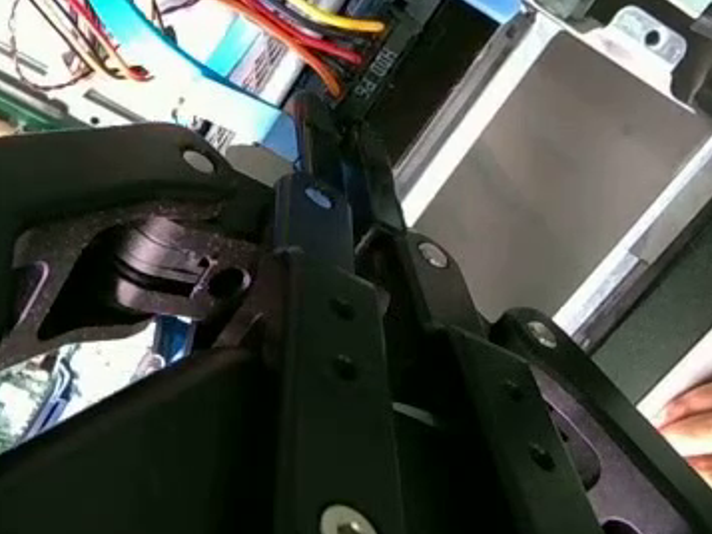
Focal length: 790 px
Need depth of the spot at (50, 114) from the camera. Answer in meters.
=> 0.295 meters
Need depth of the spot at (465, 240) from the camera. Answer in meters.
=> 0.283 meters
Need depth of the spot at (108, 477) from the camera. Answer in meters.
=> 0.069 meters
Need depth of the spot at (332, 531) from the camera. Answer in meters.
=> 0.067 meters
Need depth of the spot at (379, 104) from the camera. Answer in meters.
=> 0.162 meters
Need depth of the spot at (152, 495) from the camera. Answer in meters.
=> 0.070 meters
